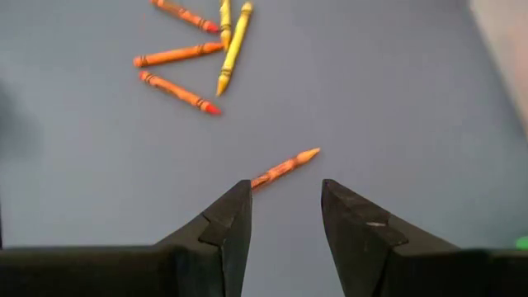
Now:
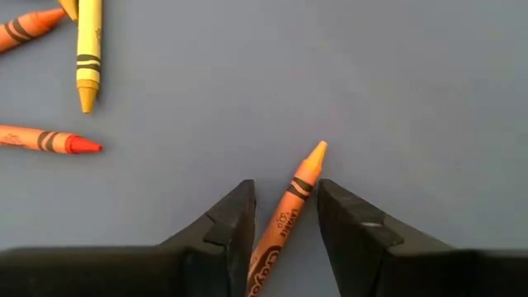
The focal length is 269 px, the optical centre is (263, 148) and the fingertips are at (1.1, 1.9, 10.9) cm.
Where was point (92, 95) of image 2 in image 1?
[224, 87]
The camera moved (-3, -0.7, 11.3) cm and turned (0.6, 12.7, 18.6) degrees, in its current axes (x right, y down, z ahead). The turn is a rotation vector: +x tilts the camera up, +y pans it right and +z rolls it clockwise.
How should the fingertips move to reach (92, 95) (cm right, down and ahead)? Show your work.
Match in image 1: (224, 87)
Lens distortion: small
Without the rotation = (224, 87) rotated by (-0.6, -12.7, -18.6) degrees = (143, 113)
Parallax in x = 143 - 92 = 51 px
Pixels from centre = 143 - 263 = -120 px
Depth = (focal length * move right - pixels from centre * move ahead) / parallax = (269 * (-3) - (-120) * 11.3) / 51 = (-807 - (-1356)) / 51 = 549 / 51 = 10.8 cm
Right of the camera = (x - centre x) * depth / focal length = (92 - 263) * 10.8 / 269 = -6.9 cm
Down from the camera = (y - centre y) * depth / focal length = (95 - 148) * 10.8 / 269 = -2.1 cm
From the fingertips = (right, down, depth) - fingertips = (-6.9, -2.1, 10.8) - (1.1, 1.9, 10.9) = (-8.0, -4.0, -0.1) cm
If I closed now, would that point be between the fingertips? no
